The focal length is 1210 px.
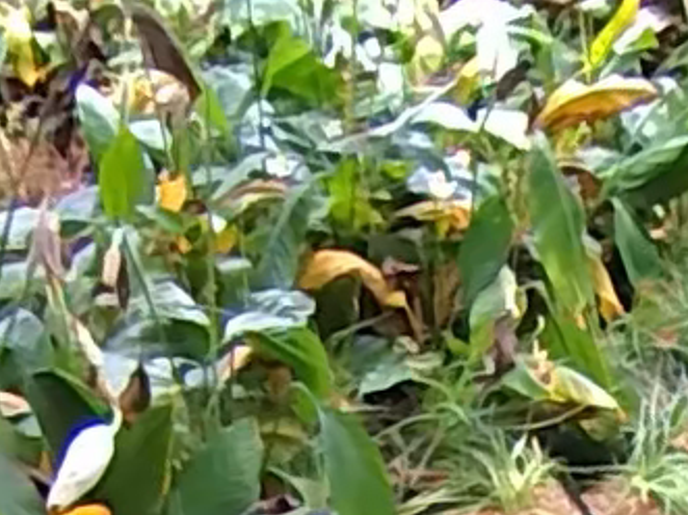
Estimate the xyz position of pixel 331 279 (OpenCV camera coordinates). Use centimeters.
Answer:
(-1.2, 2.5, 134.4)

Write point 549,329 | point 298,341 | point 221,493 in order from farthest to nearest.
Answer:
1. point 549,329
2. point 298,341
3. point 221,493

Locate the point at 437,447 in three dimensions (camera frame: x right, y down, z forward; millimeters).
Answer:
(100, 203, 1275)

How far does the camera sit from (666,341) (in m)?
1.454

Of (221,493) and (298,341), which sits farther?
(298,341)

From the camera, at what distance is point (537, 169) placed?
4.679 ft

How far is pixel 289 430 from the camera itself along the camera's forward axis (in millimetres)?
1210

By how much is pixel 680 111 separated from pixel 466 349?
673 millimetres

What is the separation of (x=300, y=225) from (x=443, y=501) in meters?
0.370

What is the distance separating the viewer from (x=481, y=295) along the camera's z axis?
140.1 cm

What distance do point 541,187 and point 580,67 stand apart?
41.6cm

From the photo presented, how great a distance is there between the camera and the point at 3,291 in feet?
4.364

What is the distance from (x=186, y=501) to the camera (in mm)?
1087

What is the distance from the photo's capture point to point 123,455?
3.361 feet

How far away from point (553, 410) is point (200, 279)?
17.61 inches

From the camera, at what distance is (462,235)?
1.498m

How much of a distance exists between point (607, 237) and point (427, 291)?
384 mm

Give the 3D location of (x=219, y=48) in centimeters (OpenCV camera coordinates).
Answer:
(-20.6, -34.8, 211.2)

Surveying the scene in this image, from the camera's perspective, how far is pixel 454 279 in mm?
1448

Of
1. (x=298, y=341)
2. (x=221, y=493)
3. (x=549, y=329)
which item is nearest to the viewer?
(x=221, y=493)

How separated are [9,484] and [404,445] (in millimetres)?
430

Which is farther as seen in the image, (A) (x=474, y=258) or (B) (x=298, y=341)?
(A) (x=474, y=258)
